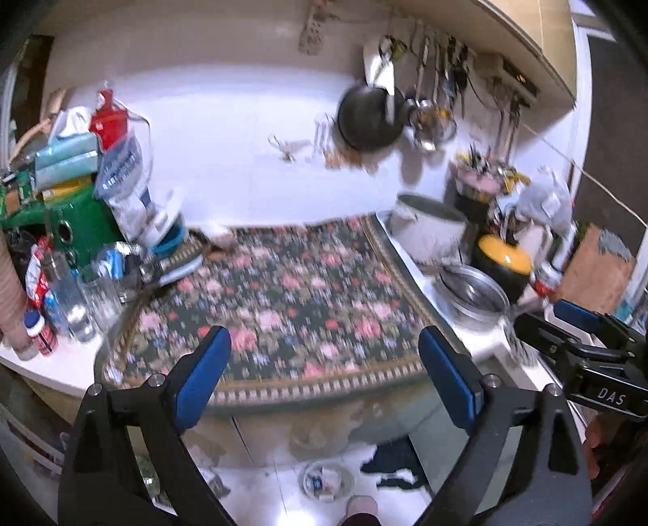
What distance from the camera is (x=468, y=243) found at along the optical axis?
2.710ft

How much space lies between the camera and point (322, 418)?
0.451 meters

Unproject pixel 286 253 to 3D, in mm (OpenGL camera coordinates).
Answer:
(-107, 22, -708)

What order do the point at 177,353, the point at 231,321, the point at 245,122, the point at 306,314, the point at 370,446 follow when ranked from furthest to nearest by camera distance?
1. the point at 370,446
2. the point at 245,122
3. the point at 306,314
4. the point at 231,321
5. the point at 177,353

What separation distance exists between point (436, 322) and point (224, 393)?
0.477m

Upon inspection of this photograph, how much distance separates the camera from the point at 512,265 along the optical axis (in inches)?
23.81

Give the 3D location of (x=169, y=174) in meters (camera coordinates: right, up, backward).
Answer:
(-0.447, 0.249, -0.588)

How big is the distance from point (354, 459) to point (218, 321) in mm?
854

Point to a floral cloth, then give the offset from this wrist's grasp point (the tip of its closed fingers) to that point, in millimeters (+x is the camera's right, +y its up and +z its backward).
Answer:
[292, 291], offset (-74, -36, -436)

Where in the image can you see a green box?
(73,227)

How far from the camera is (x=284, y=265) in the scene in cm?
65.2

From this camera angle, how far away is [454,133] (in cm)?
67.7

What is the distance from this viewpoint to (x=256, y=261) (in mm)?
647

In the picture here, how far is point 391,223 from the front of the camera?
2.473ft

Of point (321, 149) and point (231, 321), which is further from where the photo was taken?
point (321, 149)

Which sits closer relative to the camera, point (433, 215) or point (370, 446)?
point (433, 215)

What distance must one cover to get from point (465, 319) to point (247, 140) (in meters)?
0.733

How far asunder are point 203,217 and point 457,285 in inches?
30.28

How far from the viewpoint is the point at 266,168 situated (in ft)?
2.199
